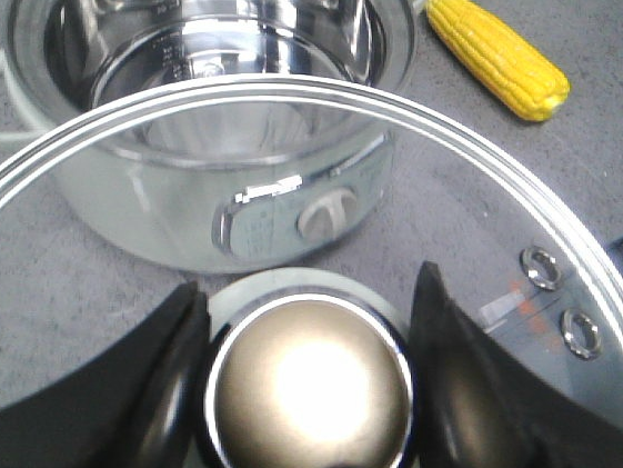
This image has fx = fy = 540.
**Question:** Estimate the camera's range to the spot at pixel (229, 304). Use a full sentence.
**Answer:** The distance between the lens and the spot at pixel (229, 304) is 12.0 centimetres.

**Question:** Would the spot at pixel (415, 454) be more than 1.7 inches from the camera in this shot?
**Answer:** yes

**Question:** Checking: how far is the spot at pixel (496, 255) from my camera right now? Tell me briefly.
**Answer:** The spot at pixel (496, 255) sits 41.4 centimetres from the camera.

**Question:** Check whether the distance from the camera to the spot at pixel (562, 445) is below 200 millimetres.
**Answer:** yes

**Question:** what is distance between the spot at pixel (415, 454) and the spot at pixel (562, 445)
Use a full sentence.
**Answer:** The spot at pixel (415, 454) and the spot at pixel (562, 445) sit about 3.9 centimetres from each other.

